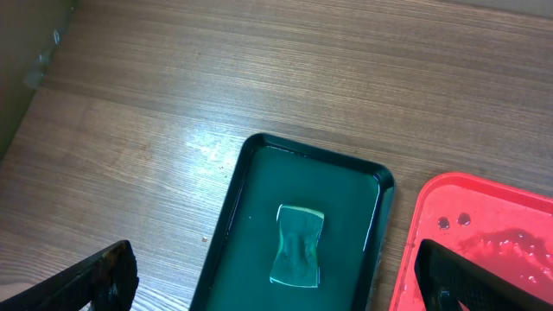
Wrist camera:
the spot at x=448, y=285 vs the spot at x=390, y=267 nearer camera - the spot at x=448, y=285
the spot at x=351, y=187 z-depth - 36 cm
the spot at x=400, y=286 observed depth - 33 cm
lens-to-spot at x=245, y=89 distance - 41 cm
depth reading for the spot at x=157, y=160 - 40 cm
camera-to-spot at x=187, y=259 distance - 37 cm
